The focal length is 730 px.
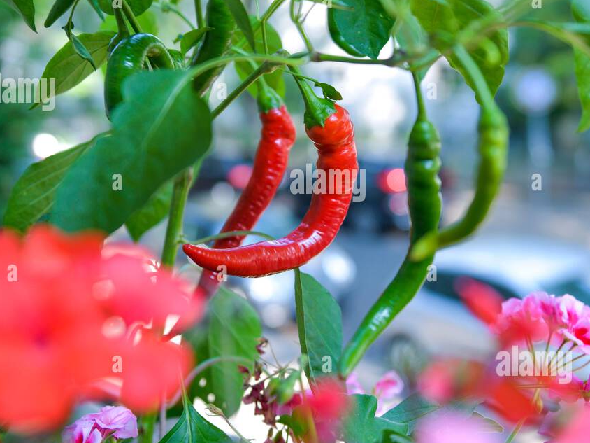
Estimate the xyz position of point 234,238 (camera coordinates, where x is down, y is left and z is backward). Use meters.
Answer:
(0.02, 0.05, -0.66)

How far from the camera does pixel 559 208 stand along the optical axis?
9.15m

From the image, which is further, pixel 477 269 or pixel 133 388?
pixel 477 269

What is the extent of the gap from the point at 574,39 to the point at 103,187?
227 millimetres

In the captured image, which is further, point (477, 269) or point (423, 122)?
point (477, 269)

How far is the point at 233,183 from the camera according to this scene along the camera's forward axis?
8.63m

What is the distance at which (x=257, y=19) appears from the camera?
0.63 meters

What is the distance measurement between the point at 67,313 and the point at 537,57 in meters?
12.0

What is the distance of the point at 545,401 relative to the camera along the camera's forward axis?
609 millimetres

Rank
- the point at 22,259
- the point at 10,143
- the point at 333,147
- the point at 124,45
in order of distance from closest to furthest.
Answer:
the point at 22,259 < the point at 124,45 < the point at 333,147 < the point at 10,143

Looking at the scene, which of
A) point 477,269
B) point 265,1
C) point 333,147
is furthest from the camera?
point 265,1

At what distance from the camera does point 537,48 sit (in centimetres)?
1116

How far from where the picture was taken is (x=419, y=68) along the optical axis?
0.36 metres

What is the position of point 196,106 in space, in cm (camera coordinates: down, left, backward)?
(-6, 5, -37)

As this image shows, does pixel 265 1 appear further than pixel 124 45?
Yes

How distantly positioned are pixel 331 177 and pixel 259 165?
0.13 metres

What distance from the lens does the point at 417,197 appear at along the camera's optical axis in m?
0.45

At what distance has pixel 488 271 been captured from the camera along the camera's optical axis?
11.6 feet

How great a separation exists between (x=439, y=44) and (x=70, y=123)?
9.74 metres

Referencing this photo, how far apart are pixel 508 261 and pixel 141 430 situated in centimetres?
320

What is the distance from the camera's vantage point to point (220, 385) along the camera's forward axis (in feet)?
2.47

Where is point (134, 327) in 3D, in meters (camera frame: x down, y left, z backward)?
(0.05, 0.08, -0.35)

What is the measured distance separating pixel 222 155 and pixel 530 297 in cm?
952
